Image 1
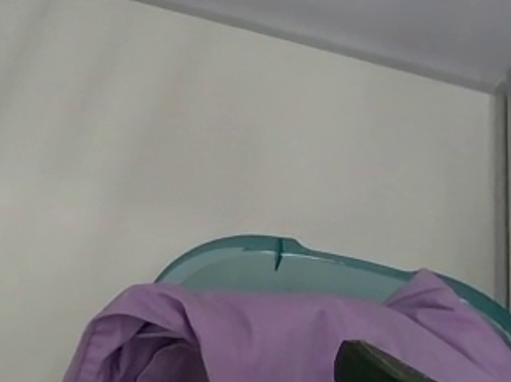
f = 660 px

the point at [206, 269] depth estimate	414 millimeters
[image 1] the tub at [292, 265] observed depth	430 millimeters
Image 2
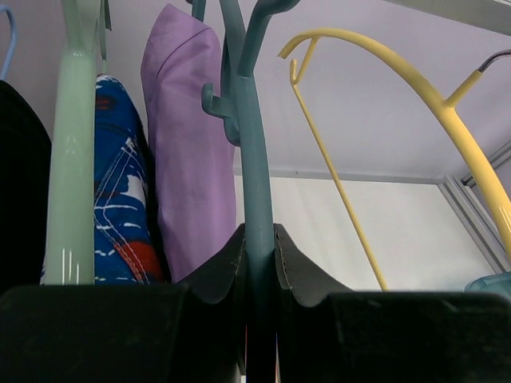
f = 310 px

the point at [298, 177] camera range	717 millimeters
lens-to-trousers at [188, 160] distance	195 millimeters
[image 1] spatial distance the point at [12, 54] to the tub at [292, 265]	354 millimeters
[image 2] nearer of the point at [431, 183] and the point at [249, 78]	The point at [249, 78]
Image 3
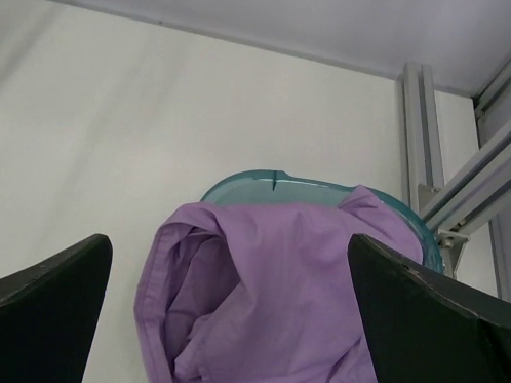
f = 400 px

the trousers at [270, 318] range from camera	289 millimeters
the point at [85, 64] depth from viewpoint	594 millimeters
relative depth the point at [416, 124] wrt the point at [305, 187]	131 millimeters
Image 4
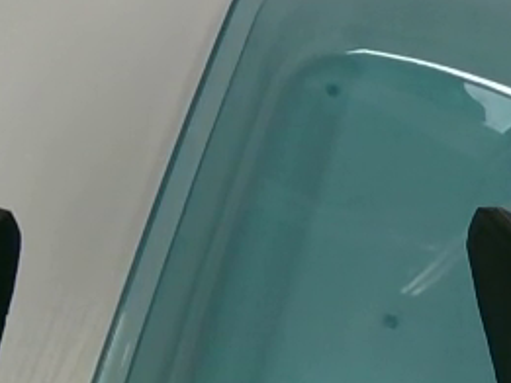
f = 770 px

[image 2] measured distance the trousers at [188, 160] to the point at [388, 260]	569 millimeters
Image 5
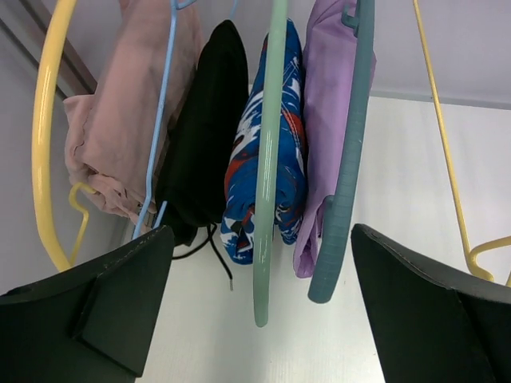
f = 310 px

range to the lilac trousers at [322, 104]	286 millimeters
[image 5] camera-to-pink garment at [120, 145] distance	318 millimeters
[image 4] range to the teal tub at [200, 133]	353 millimeters
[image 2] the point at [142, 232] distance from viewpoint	186 millimeters
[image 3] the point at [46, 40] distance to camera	609 millimeters
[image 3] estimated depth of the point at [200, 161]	528 millimeters
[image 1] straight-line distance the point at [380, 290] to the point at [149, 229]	185 millimeters
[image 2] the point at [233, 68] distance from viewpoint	134 millimeters
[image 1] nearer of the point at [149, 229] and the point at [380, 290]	The point at [380, 290]
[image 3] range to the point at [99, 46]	617 millimeters
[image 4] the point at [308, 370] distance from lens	407 millimeters
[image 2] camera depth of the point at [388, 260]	643 millimeters
